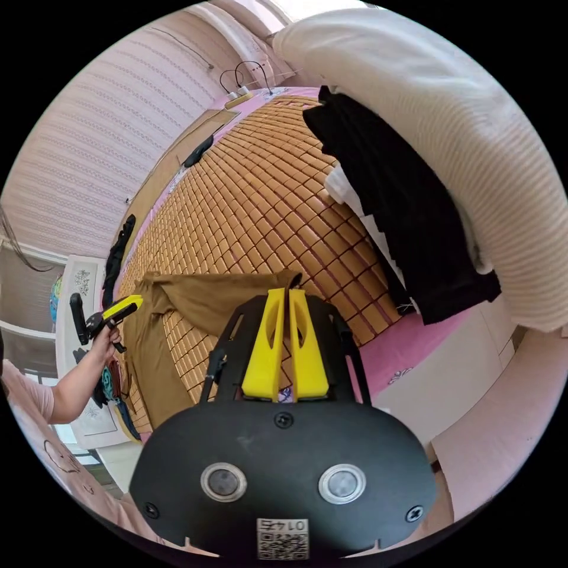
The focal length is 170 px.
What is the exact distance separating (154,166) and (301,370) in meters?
1.80

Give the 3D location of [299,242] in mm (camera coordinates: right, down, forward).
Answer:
(27, -75, 255)

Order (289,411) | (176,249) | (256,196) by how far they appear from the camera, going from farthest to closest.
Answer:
(176,249), (256,196), (289,411)

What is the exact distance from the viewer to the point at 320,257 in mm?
236

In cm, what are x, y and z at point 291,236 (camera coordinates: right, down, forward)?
(1.6, -8.6, 26.3)

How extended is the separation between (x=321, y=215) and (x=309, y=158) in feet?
0.51

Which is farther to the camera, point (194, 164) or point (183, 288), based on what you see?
point (194, 164)

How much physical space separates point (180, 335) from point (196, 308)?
3.85 inches

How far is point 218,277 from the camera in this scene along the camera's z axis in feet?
1.03

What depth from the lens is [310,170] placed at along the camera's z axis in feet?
0.88

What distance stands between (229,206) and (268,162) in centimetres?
14.0

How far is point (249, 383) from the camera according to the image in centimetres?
6.1

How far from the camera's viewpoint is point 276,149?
0.32 metres

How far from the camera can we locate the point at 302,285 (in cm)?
24.2

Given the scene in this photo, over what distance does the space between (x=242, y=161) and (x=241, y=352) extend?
0.49m

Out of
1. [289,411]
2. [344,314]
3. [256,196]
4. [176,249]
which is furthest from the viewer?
[176,249]

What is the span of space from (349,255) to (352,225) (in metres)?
0.05

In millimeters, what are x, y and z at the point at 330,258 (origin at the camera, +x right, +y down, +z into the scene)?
(69, -45, 229)

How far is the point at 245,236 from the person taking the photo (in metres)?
0.31

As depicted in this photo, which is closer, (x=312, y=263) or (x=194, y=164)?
(x=312, y=263)

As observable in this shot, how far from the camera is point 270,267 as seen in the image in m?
0.27

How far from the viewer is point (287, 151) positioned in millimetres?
306

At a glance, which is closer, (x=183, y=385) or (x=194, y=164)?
(x=183, y=385)
